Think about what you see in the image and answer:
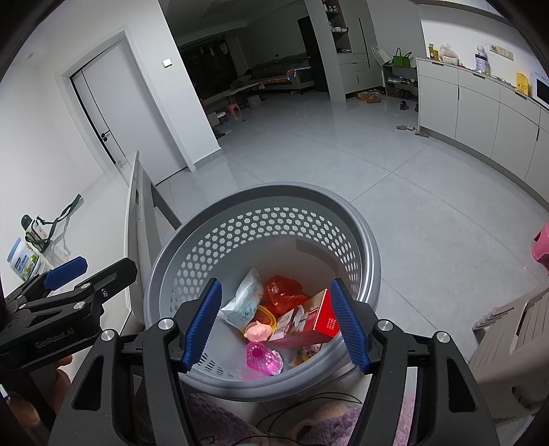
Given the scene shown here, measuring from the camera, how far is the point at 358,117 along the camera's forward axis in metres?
2.169

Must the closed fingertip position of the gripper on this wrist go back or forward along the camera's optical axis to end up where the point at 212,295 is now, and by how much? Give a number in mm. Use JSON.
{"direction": "back", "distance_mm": 30}

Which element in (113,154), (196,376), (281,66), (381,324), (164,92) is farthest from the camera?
(281,66)

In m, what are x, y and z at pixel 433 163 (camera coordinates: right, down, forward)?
(1.275, -0.570, 1.284)

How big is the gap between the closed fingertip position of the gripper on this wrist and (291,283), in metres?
0.236

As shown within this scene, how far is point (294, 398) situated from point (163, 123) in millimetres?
2709

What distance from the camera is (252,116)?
125.68 inches

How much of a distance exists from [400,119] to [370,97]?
0.992 meters

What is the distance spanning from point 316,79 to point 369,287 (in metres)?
4.530

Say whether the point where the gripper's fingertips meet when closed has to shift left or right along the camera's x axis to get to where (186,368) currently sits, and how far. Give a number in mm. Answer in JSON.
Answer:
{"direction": "left", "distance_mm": 33}

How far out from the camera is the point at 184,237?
0.265m

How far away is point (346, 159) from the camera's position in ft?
5.199

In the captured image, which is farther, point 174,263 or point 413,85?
point 413,85

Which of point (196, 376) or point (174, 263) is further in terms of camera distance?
point (174, 263)

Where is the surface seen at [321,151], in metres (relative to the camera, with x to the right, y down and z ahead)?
(0.414, -0.749, 1.769)

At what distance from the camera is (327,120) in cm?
228.8

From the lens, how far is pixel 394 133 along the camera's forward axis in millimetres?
1719

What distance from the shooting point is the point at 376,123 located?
1963 mm

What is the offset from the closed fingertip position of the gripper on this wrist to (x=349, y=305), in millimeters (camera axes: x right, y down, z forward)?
(34, -3, -39)

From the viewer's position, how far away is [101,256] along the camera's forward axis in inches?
10.29

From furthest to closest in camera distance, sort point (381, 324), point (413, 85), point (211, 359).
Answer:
1. point (413, 85)
2. point (211, 359)
3. point (381, 324)

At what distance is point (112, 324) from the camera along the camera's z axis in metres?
0.162

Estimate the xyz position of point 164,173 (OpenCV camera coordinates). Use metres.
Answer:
(-1.399, -0.775, 2.334)

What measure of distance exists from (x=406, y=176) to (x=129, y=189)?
62.20 inches

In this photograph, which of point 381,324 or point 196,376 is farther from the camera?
point 196,376

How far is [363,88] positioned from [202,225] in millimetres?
3825

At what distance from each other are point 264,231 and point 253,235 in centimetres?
1.9
